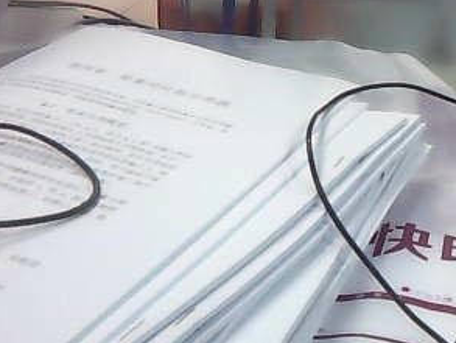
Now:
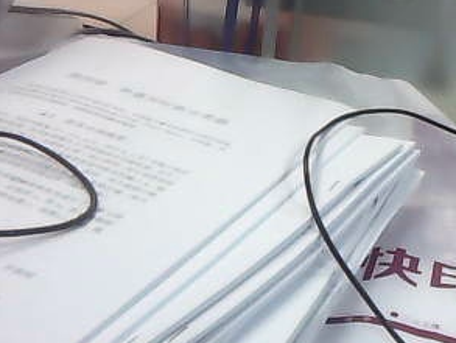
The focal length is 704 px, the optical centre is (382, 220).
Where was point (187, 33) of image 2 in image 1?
[187, 18]
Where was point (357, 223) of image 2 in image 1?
[363, 199]
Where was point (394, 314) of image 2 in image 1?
[405, 288]
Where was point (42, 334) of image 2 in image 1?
[48, 321]
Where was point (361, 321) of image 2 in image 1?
[373, 298]
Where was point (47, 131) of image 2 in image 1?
[48, 121]
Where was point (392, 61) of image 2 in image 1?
[396, 36]
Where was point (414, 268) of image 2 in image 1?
[424, 243]
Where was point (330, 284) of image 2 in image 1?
[338, 261]
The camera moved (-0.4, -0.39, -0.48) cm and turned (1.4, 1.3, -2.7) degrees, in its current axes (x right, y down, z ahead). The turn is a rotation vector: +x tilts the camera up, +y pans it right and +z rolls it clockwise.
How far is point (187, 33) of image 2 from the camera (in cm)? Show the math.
Match in image 1: (187, 18)
Lens distortion: small
Without the rotation = (187, 18) rotated by (-1.4, -1.3, 2.7) degrees = (180, 26)
Parallax in x = 180 - 187 = -7 px, too small to triangulate
Depth by eye ≈ 65.3 cm
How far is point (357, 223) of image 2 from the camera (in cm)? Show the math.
Match in image 1: (363, 199)
Lens distortion: small
Without the rotation = (363, 199) rotated by (-1.4, -1.3, 2.7) degrees = (348, 215)
Parallax in x = 348 - 357 = -9 px, too small to triangulate
Depth by eye ≈ 36.4 cm
